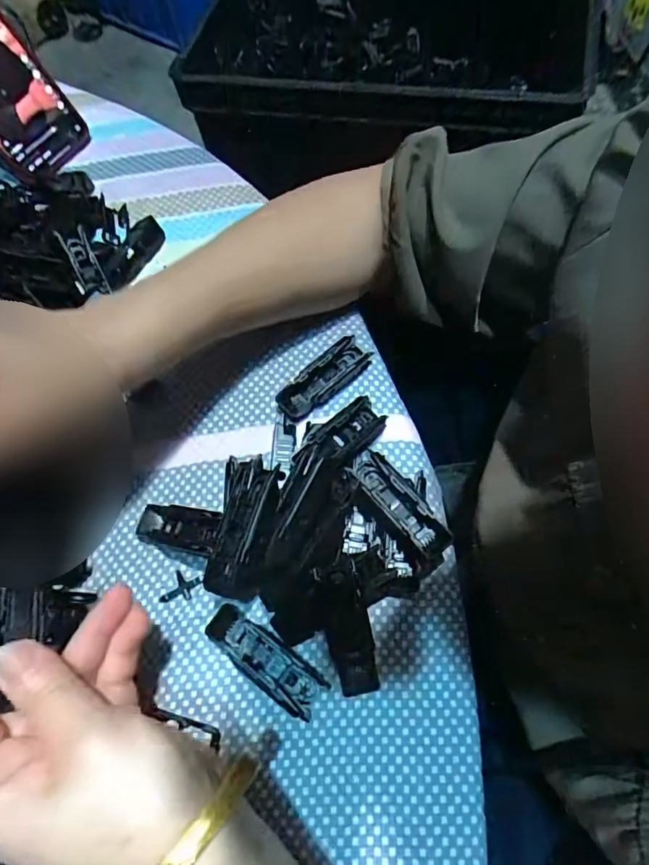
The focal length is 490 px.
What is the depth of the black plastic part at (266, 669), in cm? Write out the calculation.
Edges: (212, 617), (313, 701)
Actual span ≈ 6.7 cm
Apparent span = √((313 - 212)² + (701 - 617)²) = 131 px
Distance = focal length · actual span / apparent span = 490 · 6.7 / 131 = 25.1 cm
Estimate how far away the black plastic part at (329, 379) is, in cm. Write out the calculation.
Edges: (281, 413), (360, 348)
Actual span ≈ 6.5 cm
Apparent span = √((360 - 281)² + (413 - 348)²) = 102 px
Distance = focal length · actual span / apparent span = 490 · 6.5 / 102 = 31.2 cm
